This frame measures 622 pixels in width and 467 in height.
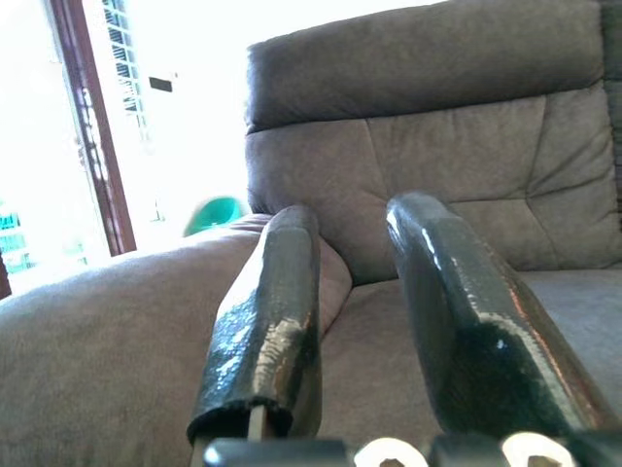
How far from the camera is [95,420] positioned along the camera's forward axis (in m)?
0.233

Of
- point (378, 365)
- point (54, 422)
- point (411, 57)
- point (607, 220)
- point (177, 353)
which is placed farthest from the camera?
point (411, 57)

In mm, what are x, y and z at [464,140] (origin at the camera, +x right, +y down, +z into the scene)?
(280, -149, 701)

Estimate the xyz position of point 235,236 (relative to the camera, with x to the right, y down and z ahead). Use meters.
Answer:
(-0.105, 0.019, 0.559)

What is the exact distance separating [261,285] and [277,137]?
0.768 metres

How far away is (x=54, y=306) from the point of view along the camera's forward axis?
299mm

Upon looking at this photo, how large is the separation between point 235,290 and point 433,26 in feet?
2.593

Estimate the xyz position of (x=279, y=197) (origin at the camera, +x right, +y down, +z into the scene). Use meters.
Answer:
(-0.057, -0.052, 0.760)

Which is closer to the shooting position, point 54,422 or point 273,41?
point 54,422

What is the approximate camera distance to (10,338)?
268 mm

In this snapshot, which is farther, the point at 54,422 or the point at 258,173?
the point at 258,173

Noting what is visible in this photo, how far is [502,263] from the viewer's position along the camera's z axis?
6.7cm

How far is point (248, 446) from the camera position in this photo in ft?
0.172

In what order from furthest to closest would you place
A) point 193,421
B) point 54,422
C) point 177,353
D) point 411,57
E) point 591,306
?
point 411,57 > point 591,306 > point 177,353 > point 54,422 > point 193,421

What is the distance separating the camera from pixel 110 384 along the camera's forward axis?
249 mm

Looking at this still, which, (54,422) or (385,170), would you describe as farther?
(385,170)

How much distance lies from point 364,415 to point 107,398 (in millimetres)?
198

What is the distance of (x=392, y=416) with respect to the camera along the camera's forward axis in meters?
0.317

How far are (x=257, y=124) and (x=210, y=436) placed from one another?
0.830 m

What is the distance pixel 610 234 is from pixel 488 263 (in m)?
0.739

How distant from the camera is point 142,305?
31.6 centimetres

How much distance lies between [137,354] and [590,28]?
848mm

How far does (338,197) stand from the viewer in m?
0.718
